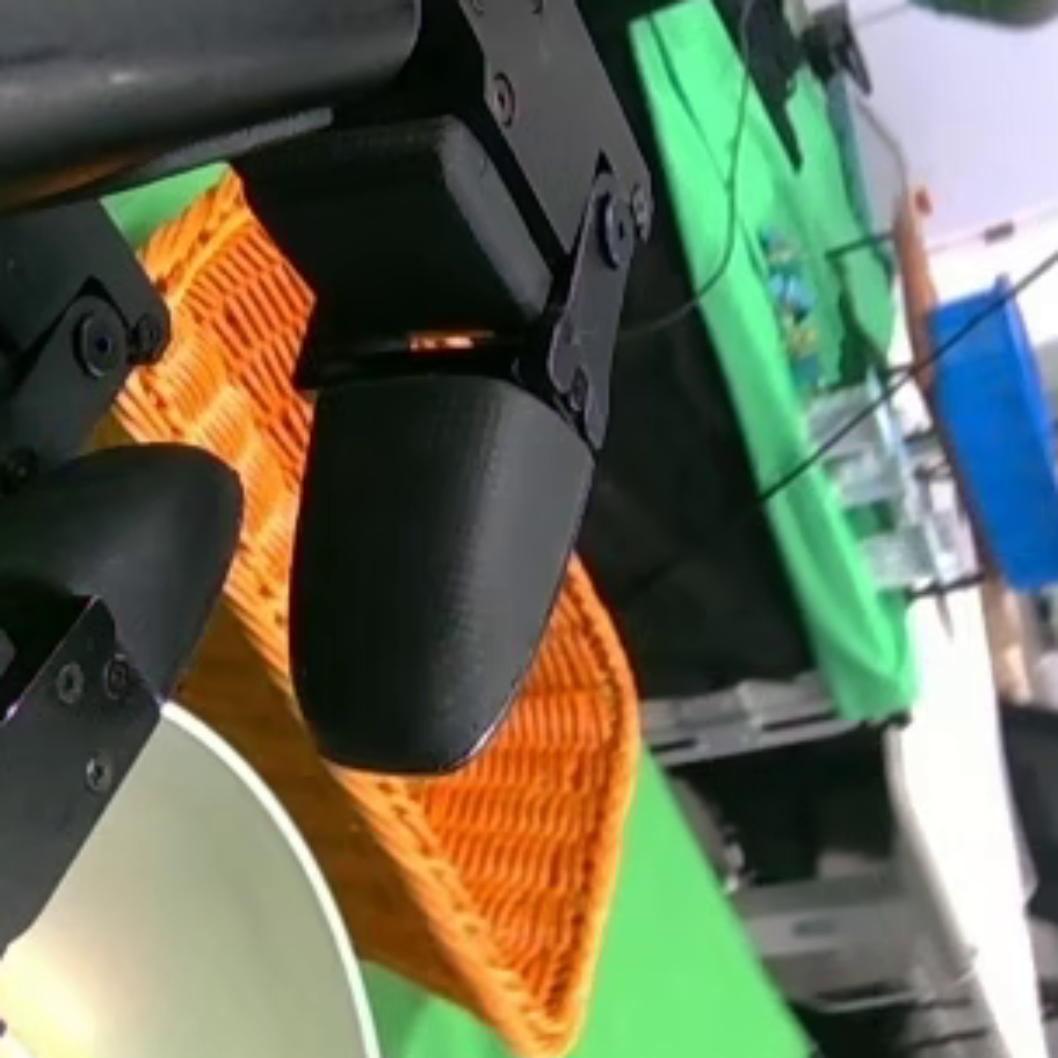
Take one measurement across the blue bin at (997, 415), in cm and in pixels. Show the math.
True size ≈ 8.4 cm
Edge pixels: (950, 455), (1051, 428)
Size in the image = √((1051 − 950)² + (455 − 428)²) = 105 px
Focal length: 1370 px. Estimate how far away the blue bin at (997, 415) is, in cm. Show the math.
Distance = focal length × true size / size in the image = 1370 × 8.4 / 105 = 109.6 cm
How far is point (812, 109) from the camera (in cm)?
154.7
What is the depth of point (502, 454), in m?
0.12
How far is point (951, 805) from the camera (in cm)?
141.8
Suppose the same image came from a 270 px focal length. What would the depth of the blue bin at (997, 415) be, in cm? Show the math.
Distance = focal length × true size / size in the image = 270 × 8.4 / 105 = 21.6 cm
